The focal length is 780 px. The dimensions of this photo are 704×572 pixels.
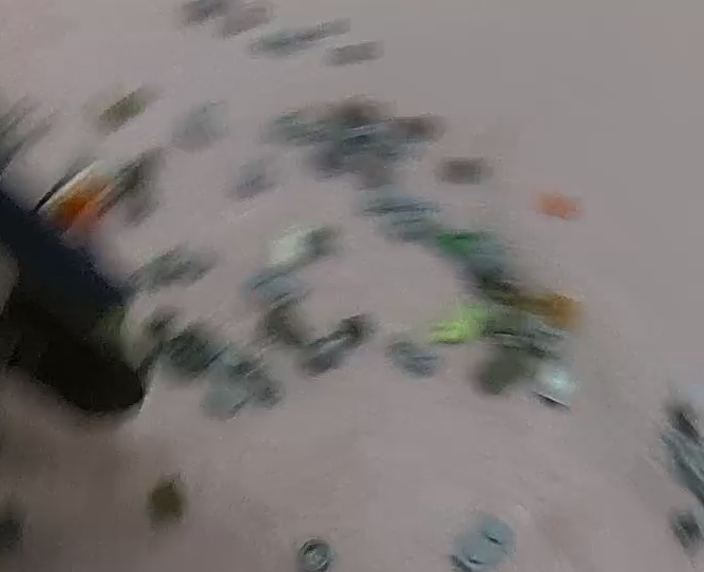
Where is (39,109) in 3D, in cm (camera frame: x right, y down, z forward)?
(-11.8, -7.3, 28.3)

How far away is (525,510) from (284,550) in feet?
0.210

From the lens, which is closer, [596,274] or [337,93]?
[596,274]

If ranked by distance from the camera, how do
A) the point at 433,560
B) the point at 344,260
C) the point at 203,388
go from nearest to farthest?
1. the point at 433,560
2. the point at 203,388
3. the point at 344,260

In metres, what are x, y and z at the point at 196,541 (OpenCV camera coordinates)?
(-0.039, 0.062, 0.186)

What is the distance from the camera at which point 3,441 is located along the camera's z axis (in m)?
0.199

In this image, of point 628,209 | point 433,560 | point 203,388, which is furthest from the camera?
point 628,209

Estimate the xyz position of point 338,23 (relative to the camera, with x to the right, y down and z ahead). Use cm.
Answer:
(-0.7, -11.3, 32.4)

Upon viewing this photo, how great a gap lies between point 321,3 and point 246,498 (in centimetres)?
22.8

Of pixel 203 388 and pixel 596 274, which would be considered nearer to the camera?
pixel 203 388

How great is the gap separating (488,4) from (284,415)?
0.757 ft

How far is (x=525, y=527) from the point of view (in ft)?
0.637

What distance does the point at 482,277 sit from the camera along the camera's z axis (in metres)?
0.243

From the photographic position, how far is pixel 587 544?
0.192 m

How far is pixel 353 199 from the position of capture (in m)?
0.258

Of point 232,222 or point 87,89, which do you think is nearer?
point 232,222

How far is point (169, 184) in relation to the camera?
25.8 cm

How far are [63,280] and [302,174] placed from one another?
11.2 cm

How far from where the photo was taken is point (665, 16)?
1.204 feet

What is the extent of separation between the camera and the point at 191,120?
279 mm

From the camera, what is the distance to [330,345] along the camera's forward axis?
22.3 centimetres

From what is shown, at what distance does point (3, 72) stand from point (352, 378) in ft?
0.669

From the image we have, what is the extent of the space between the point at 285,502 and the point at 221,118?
148mm
